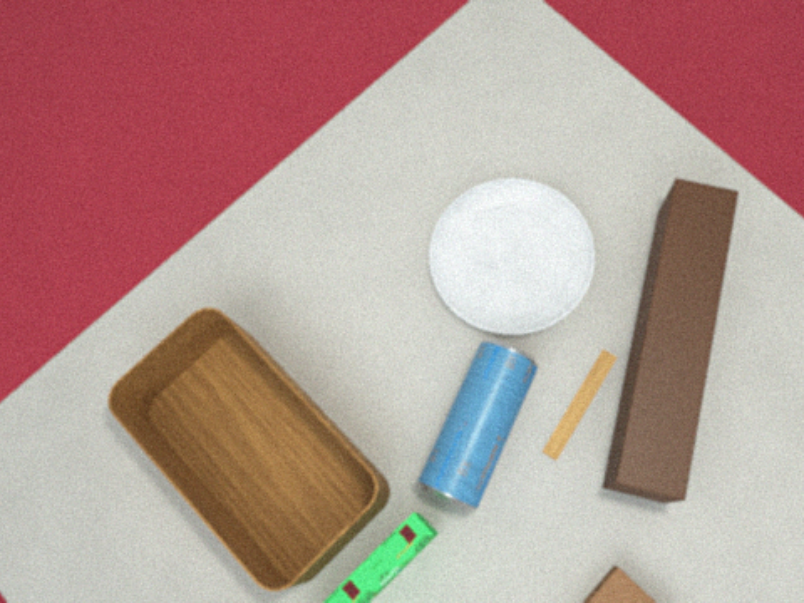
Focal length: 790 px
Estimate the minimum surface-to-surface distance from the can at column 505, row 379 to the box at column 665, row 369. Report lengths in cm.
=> 7.4
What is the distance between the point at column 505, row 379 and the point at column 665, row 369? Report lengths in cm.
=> 12.5
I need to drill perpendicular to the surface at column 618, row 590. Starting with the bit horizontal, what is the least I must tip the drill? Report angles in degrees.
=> 90
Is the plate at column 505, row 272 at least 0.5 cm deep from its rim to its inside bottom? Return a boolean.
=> true
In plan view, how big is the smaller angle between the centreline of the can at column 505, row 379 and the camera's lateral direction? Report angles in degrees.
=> 64
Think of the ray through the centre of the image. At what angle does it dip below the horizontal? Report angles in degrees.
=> 73
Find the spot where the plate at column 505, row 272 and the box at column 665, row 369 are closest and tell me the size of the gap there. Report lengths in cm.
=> 4.6
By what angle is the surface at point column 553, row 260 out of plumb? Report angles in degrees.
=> 90
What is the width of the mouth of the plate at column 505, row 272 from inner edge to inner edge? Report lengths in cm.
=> 14.2
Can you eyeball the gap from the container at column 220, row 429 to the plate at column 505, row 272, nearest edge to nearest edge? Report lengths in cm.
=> 14.0
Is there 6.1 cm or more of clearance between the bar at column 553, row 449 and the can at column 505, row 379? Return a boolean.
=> false
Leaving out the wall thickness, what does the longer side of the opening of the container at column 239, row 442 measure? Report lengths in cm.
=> 20.8
